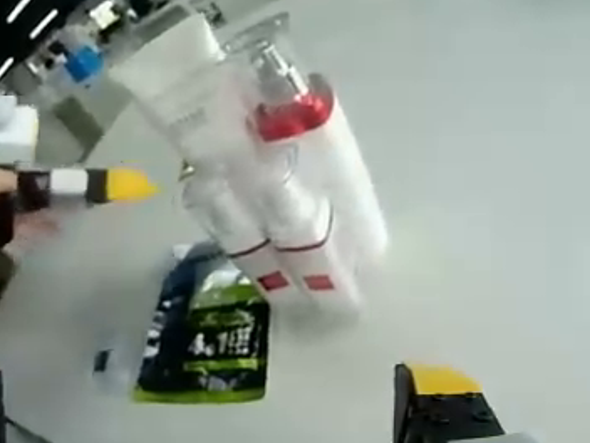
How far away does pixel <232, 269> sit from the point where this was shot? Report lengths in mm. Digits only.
292
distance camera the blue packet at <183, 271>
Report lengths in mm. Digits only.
317
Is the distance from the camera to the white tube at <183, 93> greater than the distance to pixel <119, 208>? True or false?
false
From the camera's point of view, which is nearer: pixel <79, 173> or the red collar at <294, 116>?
red collar at <294, 116>
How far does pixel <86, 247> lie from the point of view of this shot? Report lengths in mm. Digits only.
450
